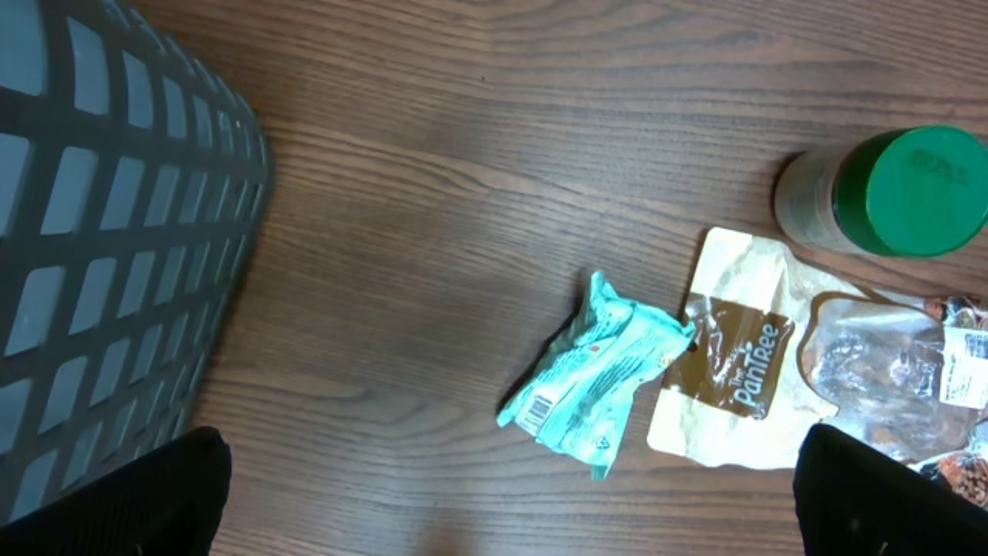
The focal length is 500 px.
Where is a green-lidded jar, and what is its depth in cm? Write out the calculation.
Pixel: (883, 195)
Edge pixels: (881, 135), (881, 254)
Apparent size = 254 - 135 = 119 px
Physical size ~ 6.0 cm
Distance from the camera = focal length * physical size / apparent size = 500 * 6.0 / 119 = 25.2 cm
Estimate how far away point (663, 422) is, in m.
0.347
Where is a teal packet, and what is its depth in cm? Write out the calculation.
Pixel: (622, 340)
Edge pixels: (550, 448), (641, 305)
Apparent size = sqrt((641 - 550)**2 + (448 - 305)**2) = 169 px
Physical size ~ 11.1 cm
Distance from the camera = focal length * physical size / apparent size = 500 * 11.1 / 169 = 32.8 cm
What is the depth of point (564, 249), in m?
0.332
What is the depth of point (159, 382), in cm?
24.0
